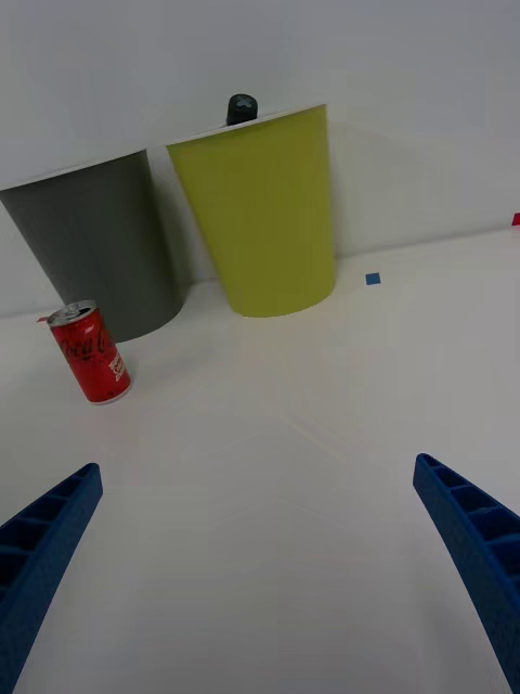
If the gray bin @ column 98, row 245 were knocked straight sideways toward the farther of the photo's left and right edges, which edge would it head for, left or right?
Right
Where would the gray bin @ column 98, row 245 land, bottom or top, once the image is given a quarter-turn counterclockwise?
Bottom
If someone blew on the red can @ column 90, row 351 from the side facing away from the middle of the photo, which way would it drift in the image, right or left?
Right
